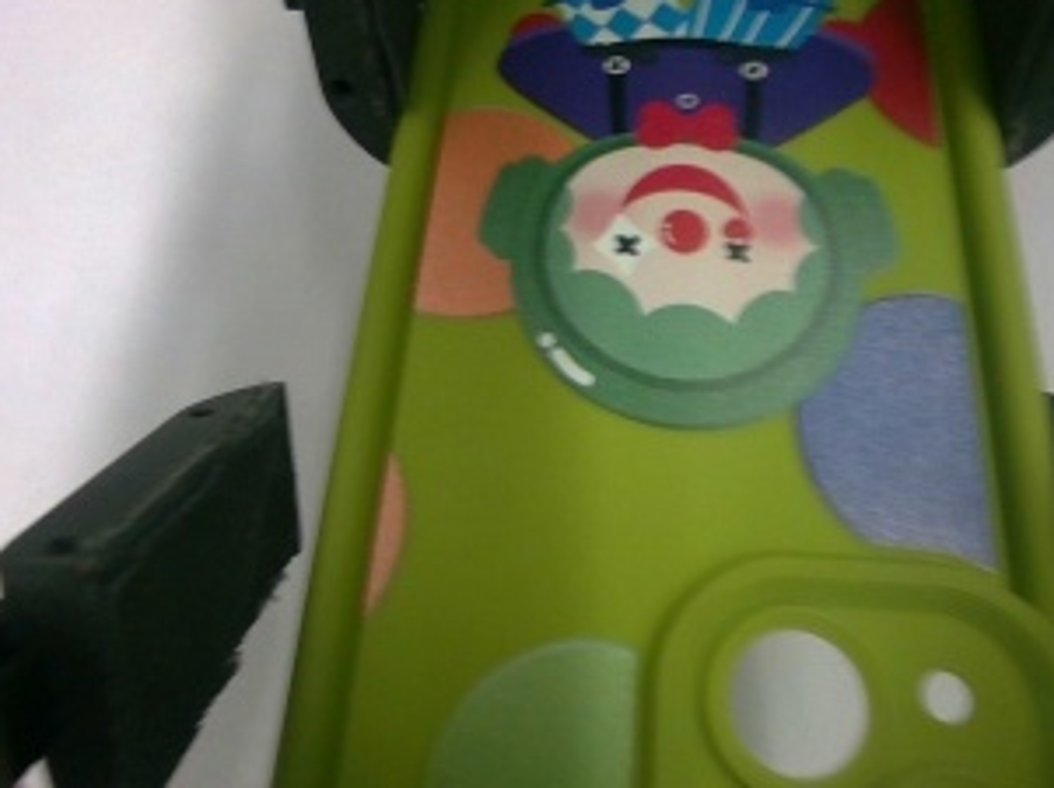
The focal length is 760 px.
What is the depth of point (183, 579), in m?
0.067
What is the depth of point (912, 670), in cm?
6.5
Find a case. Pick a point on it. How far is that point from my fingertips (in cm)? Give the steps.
Where the fingertips would meet: at (635, 418), depth ≈ 11.4 cm
Case: at (670, 474), depth ≈ 7.5 cm
Ahead = object depth - fingertip depth = 7.5 - 11.4 = -3.9 cm
Right of the fingertips ≈ 0.0 cm
Down from the fingertips ≈ 0.3 cm
Distance = √(ahead² + right² + down²) = √((-3.9)² + 0.0² + 0.3²) = 3.9 cm
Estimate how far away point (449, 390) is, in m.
0.080
